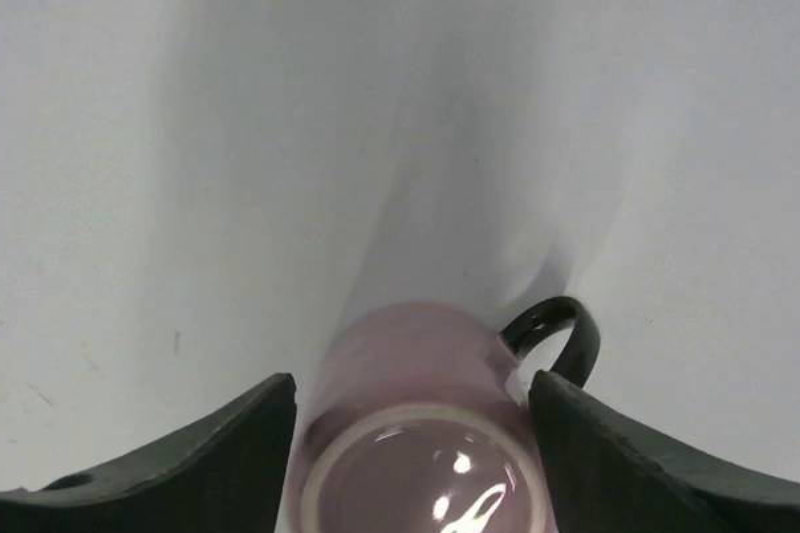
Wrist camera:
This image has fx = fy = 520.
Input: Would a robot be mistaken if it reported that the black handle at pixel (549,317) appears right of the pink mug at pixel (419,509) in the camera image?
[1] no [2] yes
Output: [1]
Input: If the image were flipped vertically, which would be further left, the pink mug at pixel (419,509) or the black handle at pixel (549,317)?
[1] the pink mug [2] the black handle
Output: [1]
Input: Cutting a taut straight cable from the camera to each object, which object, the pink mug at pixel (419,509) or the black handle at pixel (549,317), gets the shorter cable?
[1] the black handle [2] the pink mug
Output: [2]
